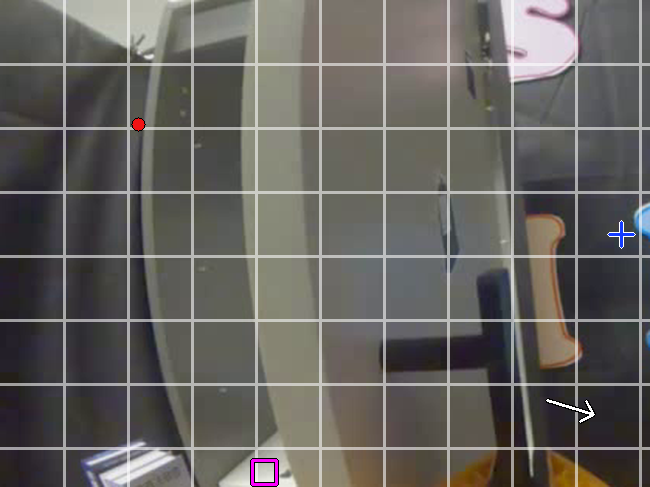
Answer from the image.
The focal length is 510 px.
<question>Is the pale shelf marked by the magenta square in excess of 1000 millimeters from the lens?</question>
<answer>no</answer>
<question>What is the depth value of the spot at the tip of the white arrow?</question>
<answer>approximately 774 millimeters</answer>
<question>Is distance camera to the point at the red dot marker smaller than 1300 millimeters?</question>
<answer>yes</answer>
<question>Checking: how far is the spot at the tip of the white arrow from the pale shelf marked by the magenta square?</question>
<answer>approximately 607 millimeters</answer>
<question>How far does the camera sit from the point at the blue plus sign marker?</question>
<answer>approximately 732 millimeters</answer>
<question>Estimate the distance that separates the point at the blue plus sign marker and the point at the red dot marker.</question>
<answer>approximately 928 millimeters</answer>
